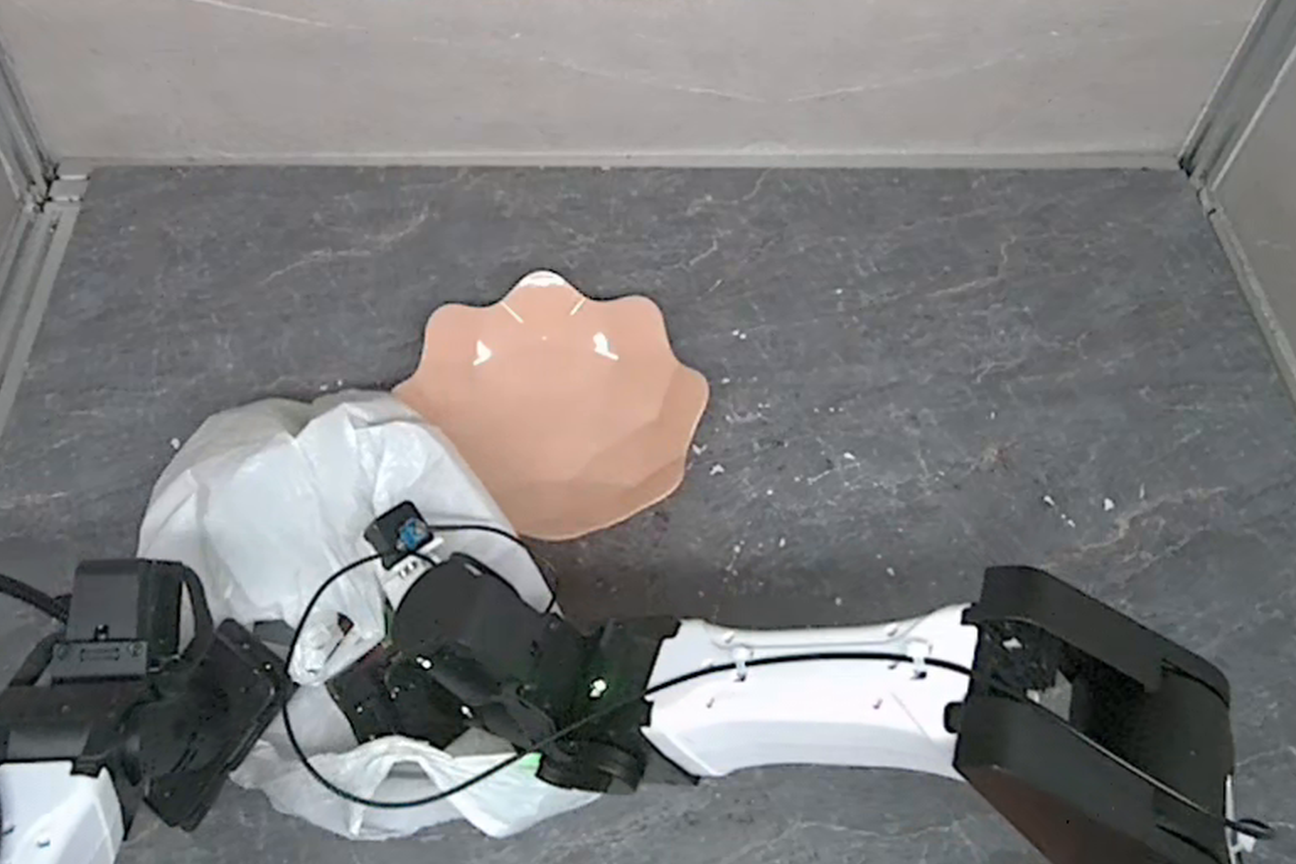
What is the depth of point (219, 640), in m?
0.77
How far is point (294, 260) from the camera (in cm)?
115.9
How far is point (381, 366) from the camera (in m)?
1.08
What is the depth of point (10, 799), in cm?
54.9
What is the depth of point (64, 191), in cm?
124.5
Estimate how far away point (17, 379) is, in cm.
107.9
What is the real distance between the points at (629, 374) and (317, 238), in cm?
34.1
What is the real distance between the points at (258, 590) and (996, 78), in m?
0.83
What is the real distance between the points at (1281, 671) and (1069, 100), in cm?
55.5
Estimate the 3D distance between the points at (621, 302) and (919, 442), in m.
0.28
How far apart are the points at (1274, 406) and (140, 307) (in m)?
1.01
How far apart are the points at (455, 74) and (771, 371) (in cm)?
41.0
